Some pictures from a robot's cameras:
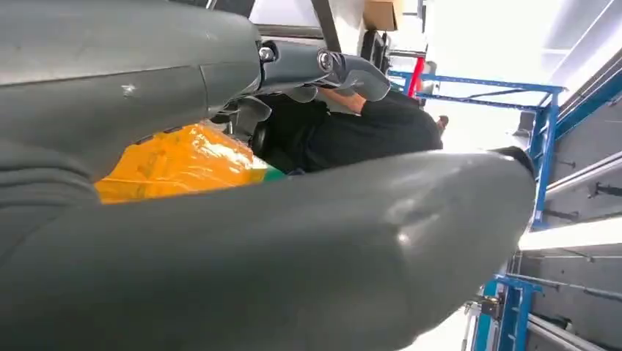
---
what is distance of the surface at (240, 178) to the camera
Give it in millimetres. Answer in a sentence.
That's 616 millimeters.
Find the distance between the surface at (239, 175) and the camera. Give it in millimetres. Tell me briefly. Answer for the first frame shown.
614 millimeters or so.
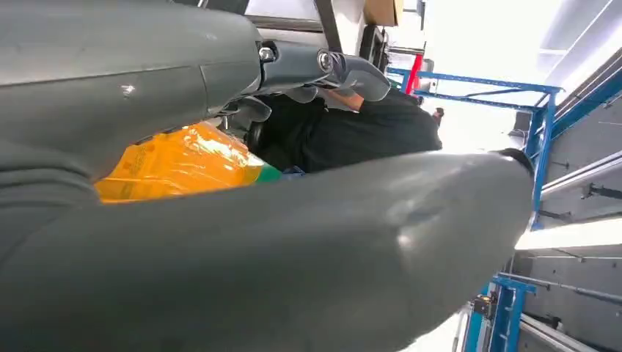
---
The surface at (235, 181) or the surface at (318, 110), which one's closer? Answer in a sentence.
The surface at (235, 181) sits closer.
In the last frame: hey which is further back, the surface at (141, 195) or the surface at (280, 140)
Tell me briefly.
Looks like the surface at (280, 140).
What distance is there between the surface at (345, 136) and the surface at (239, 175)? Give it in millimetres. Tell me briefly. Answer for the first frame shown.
Around 666 millimeters.
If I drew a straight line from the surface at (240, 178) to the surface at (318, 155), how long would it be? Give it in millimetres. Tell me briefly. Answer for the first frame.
~642 millimeters
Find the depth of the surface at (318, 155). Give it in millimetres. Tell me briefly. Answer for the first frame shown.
1233 millimeters from the camera.
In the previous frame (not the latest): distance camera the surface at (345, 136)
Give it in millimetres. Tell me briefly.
Looks like 1208 millimeters.
